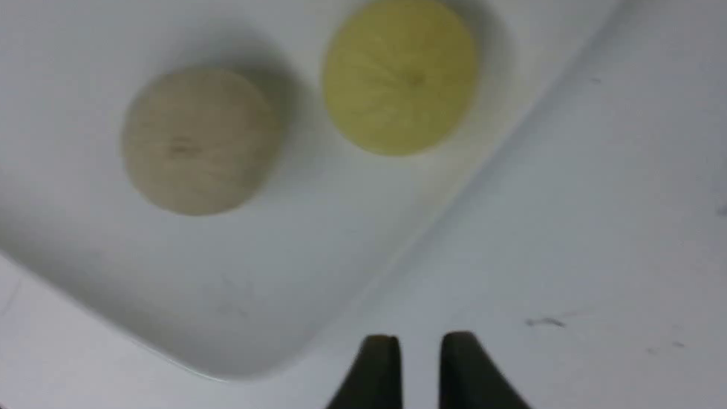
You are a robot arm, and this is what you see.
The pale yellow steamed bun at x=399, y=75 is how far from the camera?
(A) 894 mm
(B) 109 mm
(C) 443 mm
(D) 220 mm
D
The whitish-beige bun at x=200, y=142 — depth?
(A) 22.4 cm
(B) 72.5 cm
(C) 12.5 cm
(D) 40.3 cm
A
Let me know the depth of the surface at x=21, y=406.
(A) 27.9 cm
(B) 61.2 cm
A
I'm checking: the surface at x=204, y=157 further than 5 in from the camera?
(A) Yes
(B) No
A
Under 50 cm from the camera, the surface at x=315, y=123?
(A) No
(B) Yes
B
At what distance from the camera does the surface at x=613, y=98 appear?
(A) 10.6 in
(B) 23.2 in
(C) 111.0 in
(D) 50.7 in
A
